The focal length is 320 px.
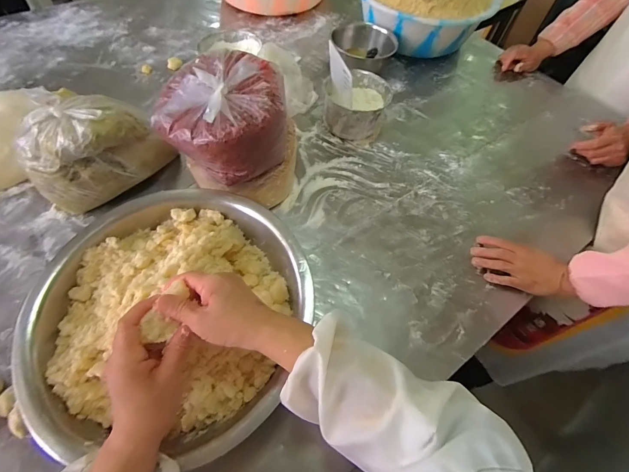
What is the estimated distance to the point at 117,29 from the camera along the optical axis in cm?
89.6

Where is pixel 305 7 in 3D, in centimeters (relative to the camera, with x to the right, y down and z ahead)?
(-2.9, -73.8, 98.7)

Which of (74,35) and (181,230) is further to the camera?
(74,35)

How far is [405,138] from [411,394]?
1.988 ft

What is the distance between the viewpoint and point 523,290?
0.559 meters

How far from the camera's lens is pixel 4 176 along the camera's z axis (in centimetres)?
61.0

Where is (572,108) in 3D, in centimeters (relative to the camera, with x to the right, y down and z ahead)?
(81.6, -40.5, 98.6)

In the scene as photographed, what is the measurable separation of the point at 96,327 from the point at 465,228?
64.0 cm

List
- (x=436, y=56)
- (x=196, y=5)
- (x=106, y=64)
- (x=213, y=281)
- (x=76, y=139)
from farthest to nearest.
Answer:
(x=196, y=5)
(x=436, y=56)
(x=106, y=64)
(x=76, y=139)
(x=213, y=281)

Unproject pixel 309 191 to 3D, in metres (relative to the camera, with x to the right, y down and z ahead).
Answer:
(-0.010, -0.093, 0.653)

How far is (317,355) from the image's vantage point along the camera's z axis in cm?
29.4

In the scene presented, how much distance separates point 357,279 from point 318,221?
137mm

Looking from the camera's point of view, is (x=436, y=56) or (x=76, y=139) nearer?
(x=76, y=139)

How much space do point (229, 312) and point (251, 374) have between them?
13.9 centimetres

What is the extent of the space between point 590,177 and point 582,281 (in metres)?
0.342

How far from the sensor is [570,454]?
1.129m

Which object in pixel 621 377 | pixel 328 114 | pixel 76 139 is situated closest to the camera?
pixel 76 139

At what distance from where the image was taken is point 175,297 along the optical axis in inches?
13.55

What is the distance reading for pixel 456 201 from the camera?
2.177 feet

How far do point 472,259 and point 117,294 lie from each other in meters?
0.587

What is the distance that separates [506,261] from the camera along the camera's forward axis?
1.839 ft

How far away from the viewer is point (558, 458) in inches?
44.44

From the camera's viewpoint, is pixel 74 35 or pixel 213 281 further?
pixel 74 35
